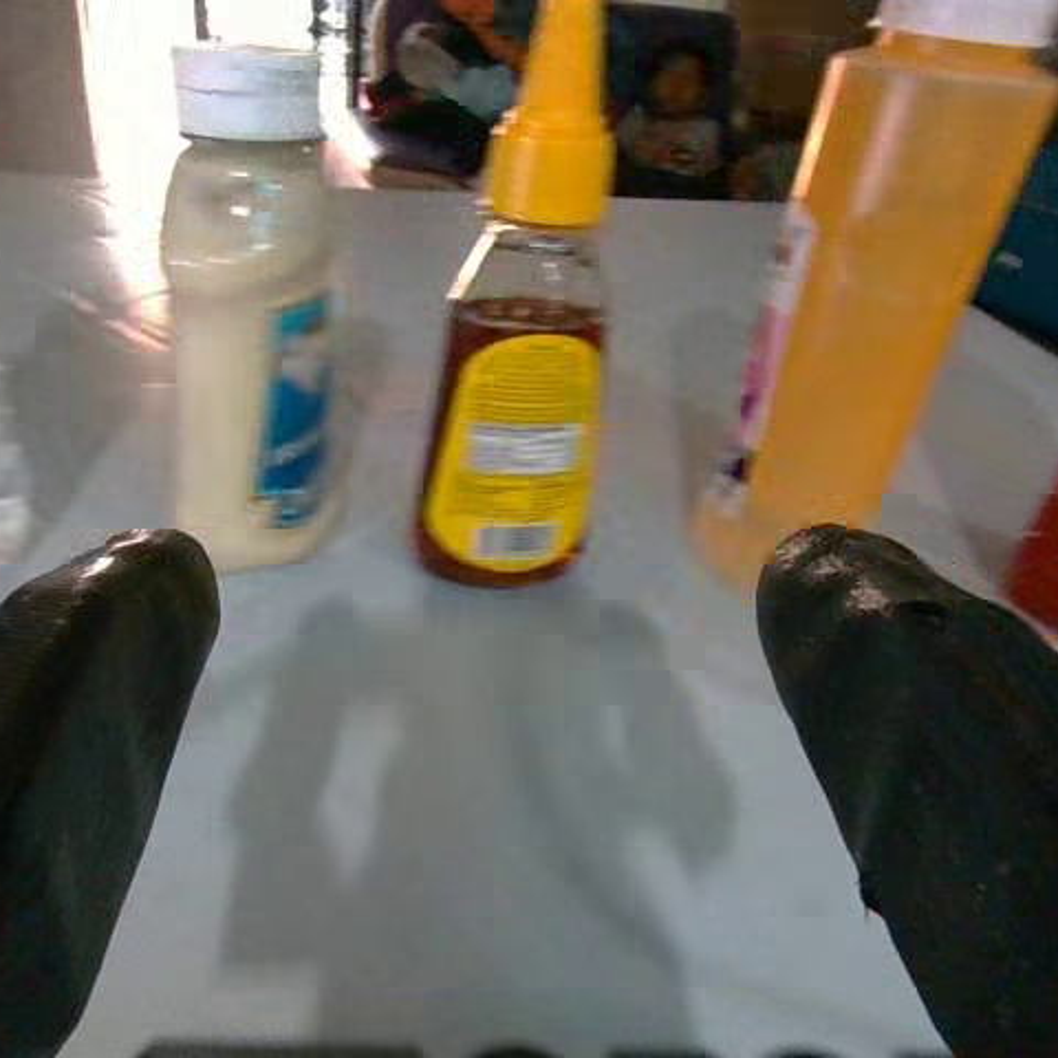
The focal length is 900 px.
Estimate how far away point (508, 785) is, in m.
0.21
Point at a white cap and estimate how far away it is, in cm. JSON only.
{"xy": [239, 93], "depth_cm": 20.4}
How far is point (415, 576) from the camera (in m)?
0.28
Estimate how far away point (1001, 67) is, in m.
0.20
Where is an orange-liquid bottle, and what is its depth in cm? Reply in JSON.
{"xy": [935, 115], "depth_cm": 20.7}
